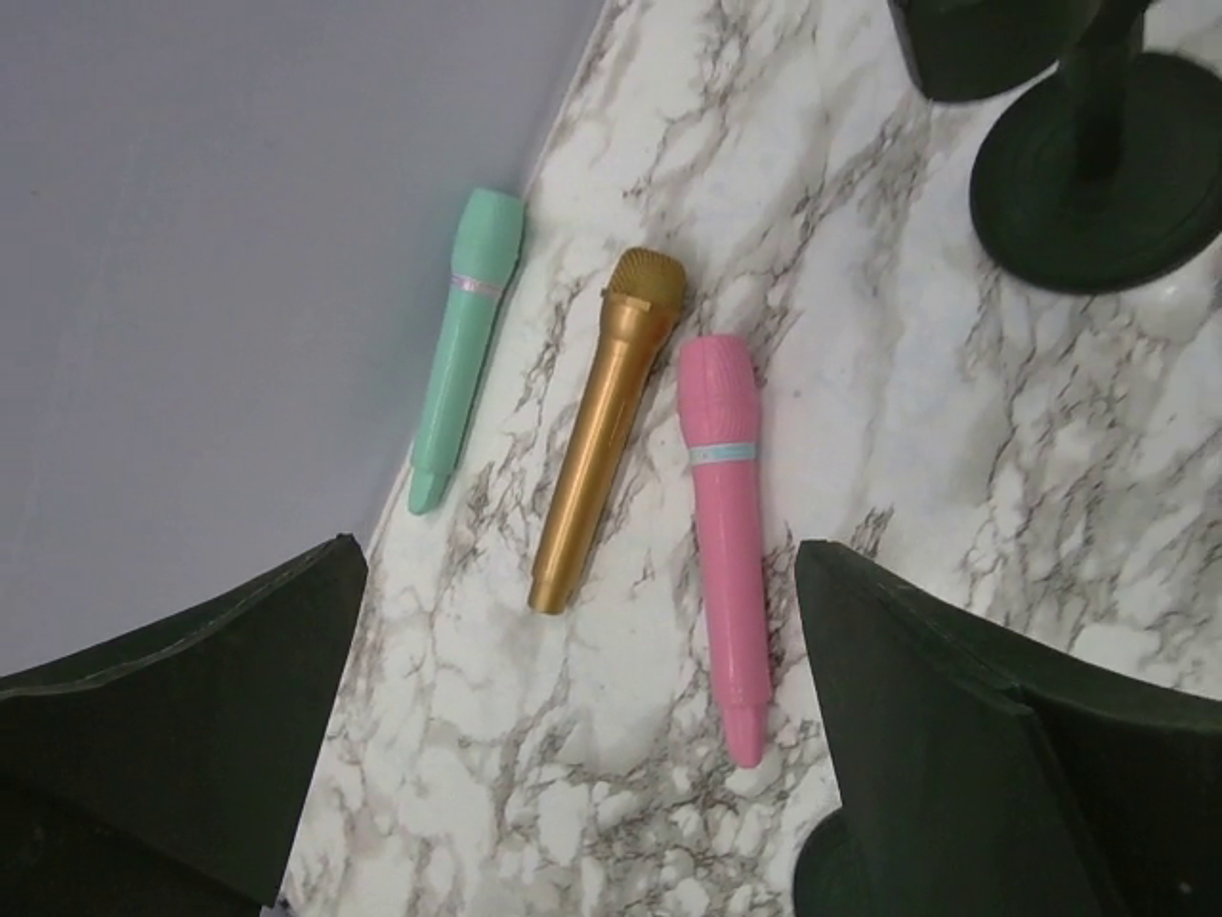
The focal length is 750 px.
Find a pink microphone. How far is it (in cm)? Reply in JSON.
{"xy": [718, 400], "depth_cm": 40.3}
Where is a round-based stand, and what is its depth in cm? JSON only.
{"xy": [1072, 234], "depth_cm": 34.1}
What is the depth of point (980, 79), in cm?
18.1
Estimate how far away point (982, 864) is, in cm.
7.7
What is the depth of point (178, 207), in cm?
38.9
